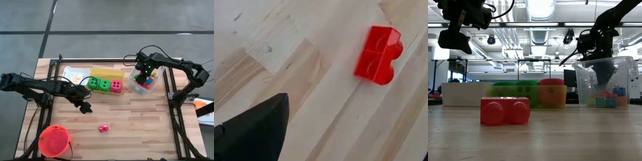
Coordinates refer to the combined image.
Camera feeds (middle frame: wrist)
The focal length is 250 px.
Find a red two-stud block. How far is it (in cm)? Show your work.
Position in the image: (378, 55)
Edges: (371, 81), (390, 27)
Apparent span = sqrt((390 - 371)^2 + (81 - 27)^2) = 57 px
True span ≈ 6.3 cm
Distance = focal length * true span / apparent span = 250 * 6.3 / 57 = 27.6 cm
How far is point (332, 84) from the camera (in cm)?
27.4
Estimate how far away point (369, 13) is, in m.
0.292
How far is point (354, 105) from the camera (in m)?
0.295
